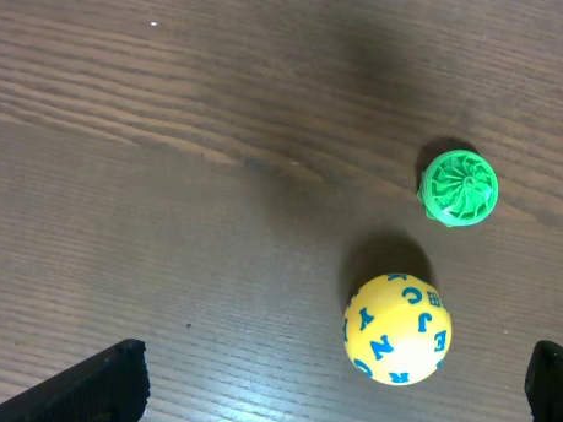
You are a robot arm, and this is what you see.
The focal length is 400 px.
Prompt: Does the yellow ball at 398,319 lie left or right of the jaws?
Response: right

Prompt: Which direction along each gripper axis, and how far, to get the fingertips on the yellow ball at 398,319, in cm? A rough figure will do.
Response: 4 cm right, 7 cm down, 10 cm forward

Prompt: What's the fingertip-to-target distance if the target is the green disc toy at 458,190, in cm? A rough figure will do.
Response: 20 cm

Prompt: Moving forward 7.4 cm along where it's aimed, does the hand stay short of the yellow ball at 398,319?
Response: yes

